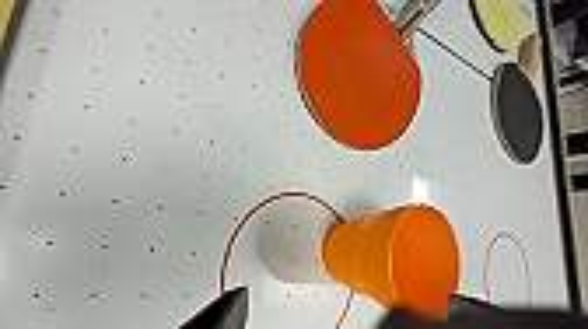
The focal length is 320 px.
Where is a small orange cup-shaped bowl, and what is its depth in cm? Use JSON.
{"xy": [390, 250], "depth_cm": 19.9}
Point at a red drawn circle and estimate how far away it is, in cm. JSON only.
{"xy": [281, 194], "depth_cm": 25.4}
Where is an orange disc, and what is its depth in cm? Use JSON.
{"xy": [358, 68], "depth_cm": 31.3}
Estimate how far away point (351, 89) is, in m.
0.304
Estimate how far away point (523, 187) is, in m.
0.494
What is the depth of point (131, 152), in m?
0.198
